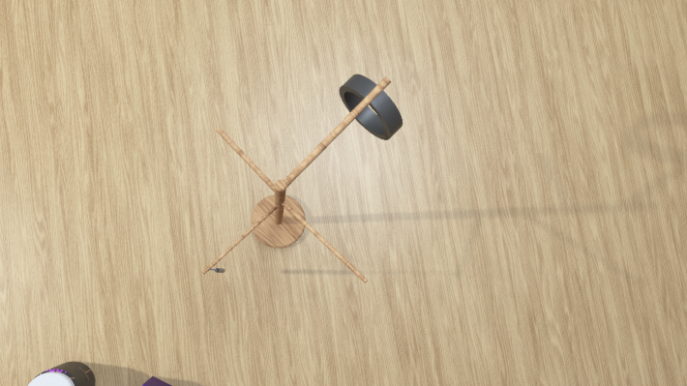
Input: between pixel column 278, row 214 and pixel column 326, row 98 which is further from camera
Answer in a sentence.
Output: Comparing pixel column 278, row 214 with pixel column 326, row 98, the object at greater depth is pixel column 326, row 98.
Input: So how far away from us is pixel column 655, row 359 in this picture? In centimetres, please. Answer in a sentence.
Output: The camera sees pixel column 655, row 359 at a depth of 119.6 cm.
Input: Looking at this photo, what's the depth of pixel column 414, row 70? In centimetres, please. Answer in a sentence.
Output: Pixel column 414, row 70 has a depth from the camera of 122.5 cm.
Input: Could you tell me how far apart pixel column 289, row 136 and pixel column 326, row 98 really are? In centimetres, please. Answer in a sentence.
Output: The distance of pixel column 289, row 136 from pixel column 326, row 98 is about 11.5 cm.
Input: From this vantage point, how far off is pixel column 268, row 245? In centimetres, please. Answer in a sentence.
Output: Pixel column 268, row 245 lies at roughly 112.0 cm from the camera.
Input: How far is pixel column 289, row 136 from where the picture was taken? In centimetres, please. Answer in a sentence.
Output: Looking through the camera, pixel column 289, row 136 is about 117.0 cm away.
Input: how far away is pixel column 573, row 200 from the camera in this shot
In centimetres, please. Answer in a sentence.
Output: The camera sees pixel column 573, row 200 at a depth of 122.6 cm.
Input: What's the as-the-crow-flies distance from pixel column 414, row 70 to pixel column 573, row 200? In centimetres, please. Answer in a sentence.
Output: The direct distance between pixel column 414, row 70 and pixel column 573, row 200 works out to 45.4 cm.
